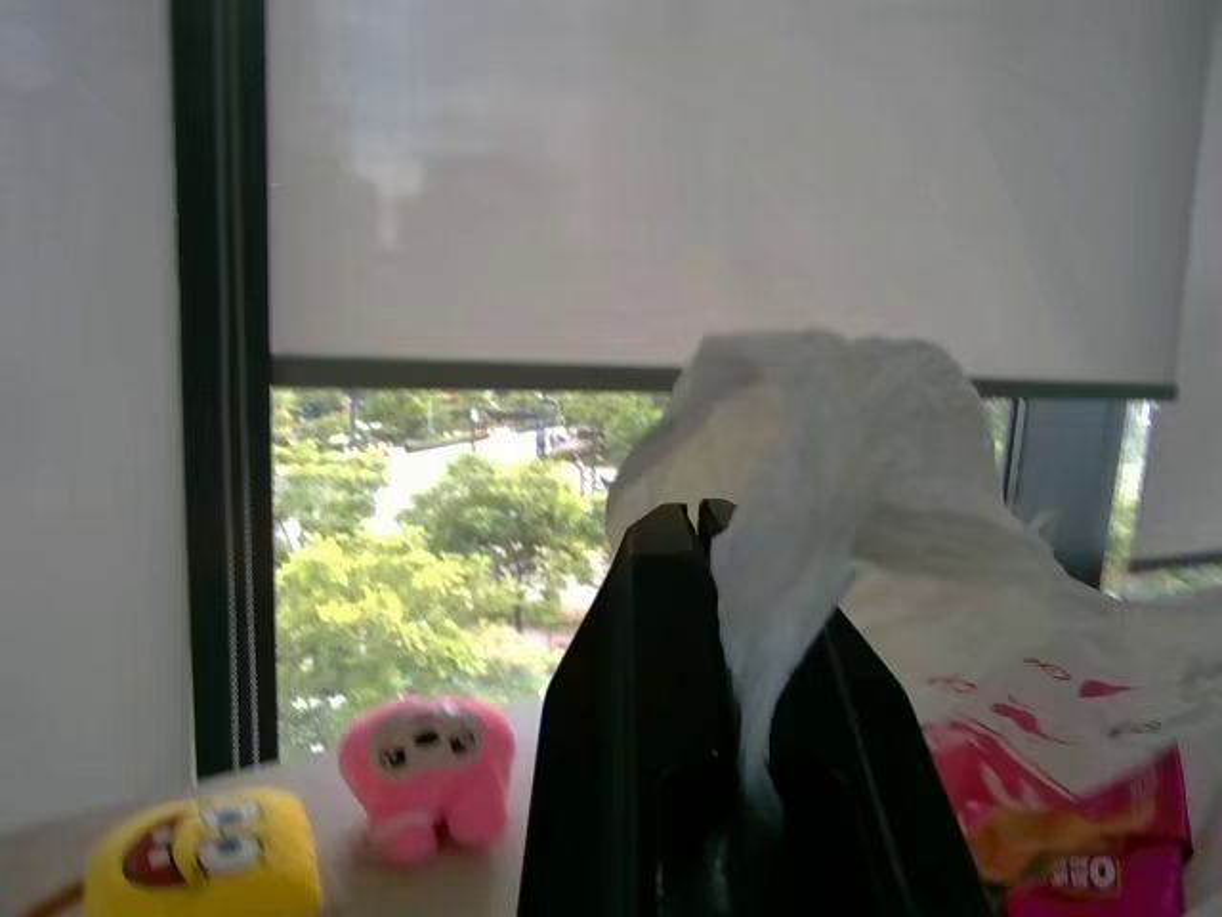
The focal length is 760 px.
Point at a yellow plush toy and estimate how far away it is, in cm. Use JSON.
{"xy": [193, 862], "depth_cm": 30.2}
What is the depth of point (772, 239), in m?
0.769
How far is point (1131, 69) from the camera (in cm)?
91.1
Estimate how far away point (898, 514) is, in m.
0.098
